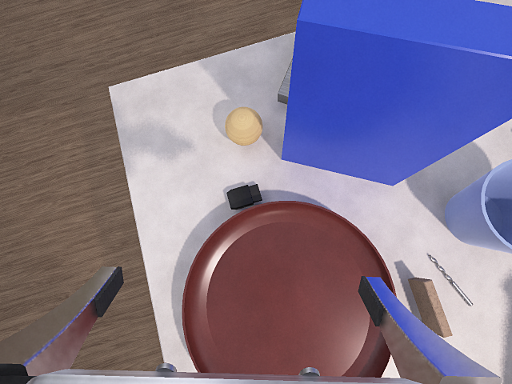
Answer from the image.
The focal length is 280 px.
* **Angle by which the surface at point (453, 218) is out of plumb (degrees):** 10
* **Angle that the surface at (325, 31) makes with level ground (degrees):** 90
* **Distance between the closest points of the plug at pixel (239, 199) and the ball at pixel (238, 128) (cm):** 4.6
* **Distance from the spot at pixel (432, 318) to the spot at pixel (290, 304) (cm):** 13.6
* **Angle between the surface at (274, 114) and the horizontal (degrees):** 0
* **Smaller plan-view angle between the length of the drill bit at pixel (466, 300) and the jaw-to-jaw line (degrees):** 53
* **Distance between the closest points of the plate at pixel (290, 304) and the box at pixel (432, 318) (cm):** 2.6
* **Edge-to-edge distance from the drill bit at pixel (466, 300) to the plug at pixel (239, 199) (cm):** 19.2
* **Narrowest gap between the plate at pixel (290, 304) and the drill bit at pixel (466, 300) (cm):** 5.9
